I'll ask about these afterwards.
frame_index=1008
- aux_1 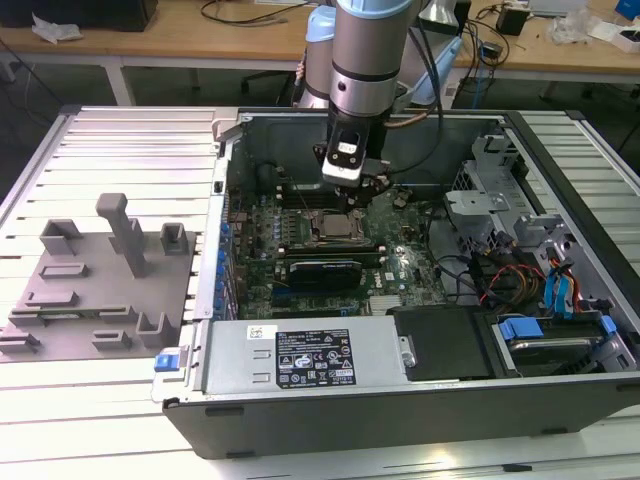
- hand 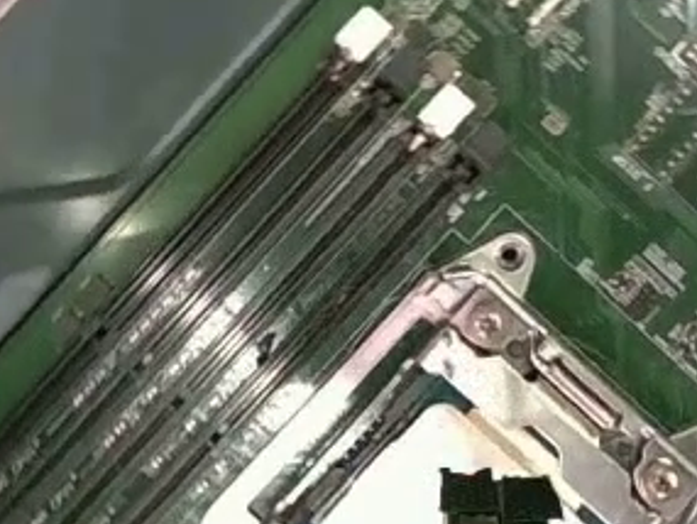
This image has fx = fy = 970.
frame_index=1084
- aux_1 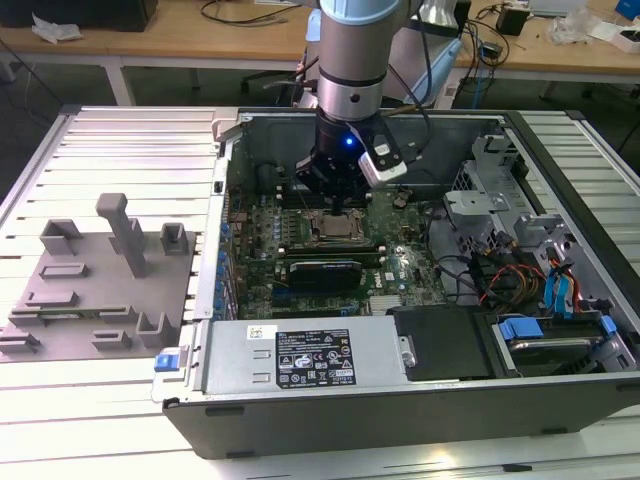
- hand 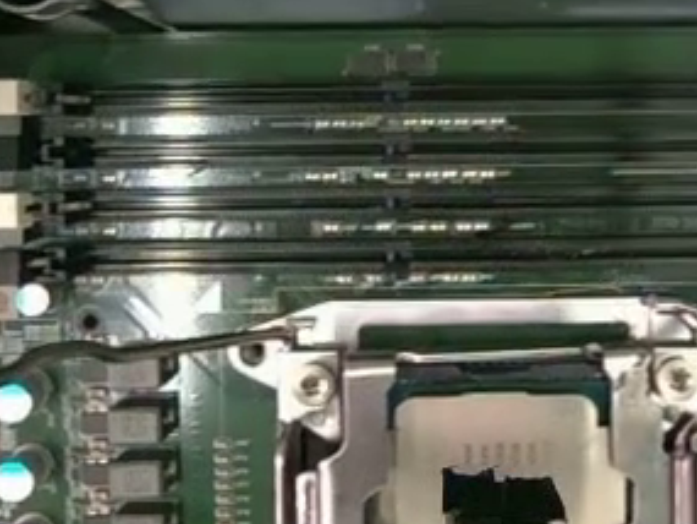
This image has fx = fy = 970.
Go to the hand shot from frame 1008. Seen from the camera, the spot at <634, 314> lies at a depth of 0.20 m.
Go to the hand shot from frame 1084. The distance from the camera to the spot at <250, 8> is 0.18 m.
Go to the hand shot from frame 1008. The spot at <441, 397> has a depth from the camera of 0.20 m.
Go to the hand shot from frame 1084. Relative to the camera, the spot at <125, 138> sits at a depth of 0.19 m.
